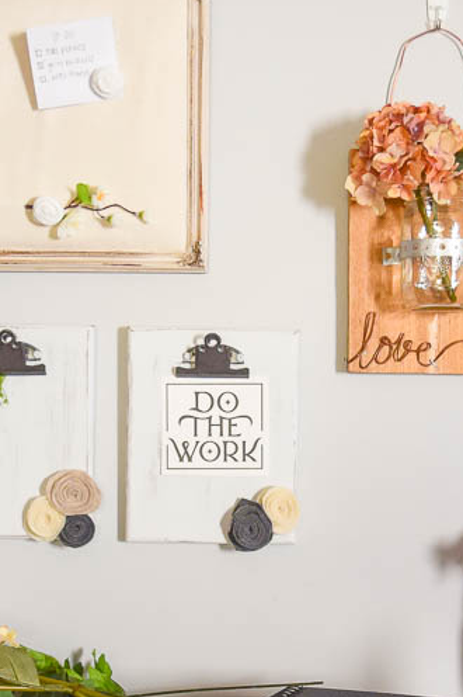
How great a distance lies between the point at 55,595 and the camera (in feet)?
4.66

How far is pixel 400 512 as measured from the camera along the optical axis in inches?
56.2

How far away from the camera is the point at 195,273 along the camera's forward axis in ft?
4.68

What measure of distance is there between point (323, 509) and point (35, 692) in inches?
15.3

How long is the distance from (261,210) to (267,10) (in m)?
0.22

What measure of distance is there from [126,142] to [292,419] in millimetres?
360

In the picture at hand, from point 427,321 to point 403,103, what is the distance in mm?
235

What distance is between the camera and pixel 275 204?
1.44m

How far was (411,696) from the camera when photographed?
1270 millimetres

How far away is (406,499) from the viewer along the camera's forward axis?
4.69 feet

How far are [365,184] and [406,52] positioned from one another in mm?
163

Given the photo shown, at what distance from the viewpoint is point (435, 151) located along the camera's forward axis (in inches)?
53.6

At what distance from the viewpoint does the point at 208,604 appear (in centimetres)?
142

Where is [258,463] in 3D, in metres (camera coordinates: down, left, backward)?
(0.13, -0.03, -1.42)

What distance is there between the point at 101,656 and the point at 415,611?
0.37 m

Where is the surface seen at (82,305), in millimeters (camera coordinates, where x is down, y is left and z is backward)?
(-47, 170, -1436)

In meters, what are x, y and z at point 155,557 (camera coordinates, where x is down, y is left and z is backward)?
(0.24, 0.09, -1.42)

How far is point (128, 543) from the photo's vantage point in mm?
1424
